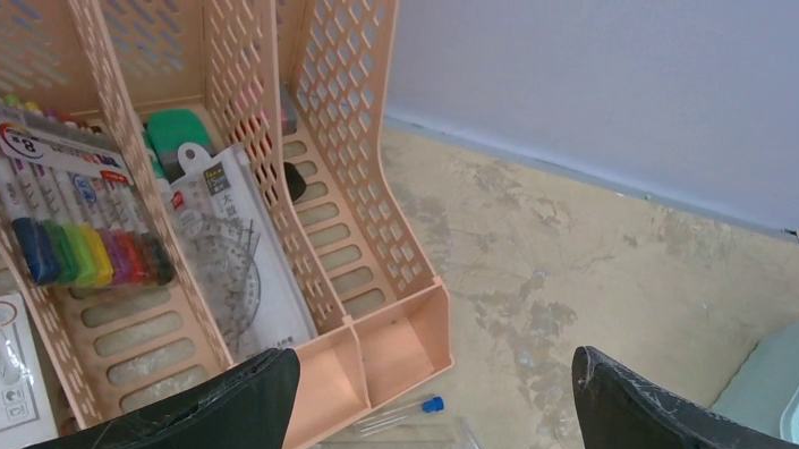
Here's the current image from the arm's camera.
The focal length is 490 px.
Operator: Gripper needs clearance from the peach organizer seen at <350, 215>. Right or left? Format: JSON
Robot: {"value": "right"}
Operator: If the gripper travels 40 cm the way it's pointing, do its fingertips pass the point level with the peach organizer seen at <350, 215>? Format: JSON
Robot: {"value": true}
